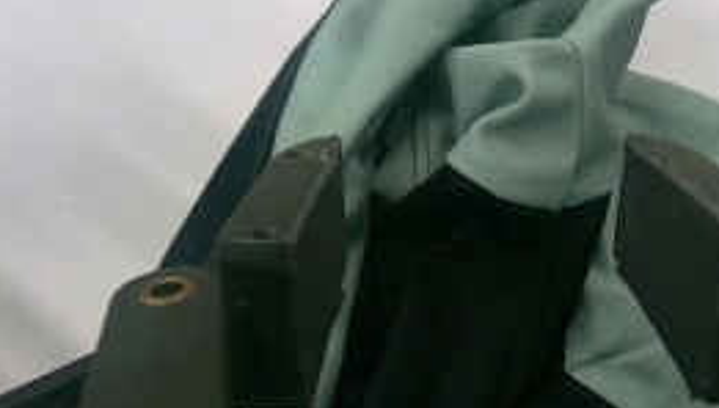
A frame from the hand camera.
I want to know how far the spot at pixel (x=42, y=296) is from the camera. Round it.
About 27cm

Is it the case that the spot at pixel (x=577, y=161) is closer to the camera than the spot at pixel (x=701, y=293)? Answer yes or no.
No

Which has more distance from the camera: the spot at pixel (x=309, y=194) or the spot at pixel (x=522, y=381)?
The spot at pixel (x=522, y=381)

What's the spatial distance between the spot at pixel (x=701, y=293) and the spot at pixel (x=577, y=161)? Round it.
About 5cm

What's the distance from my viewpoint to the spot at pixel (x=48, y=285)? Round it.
About 27cm

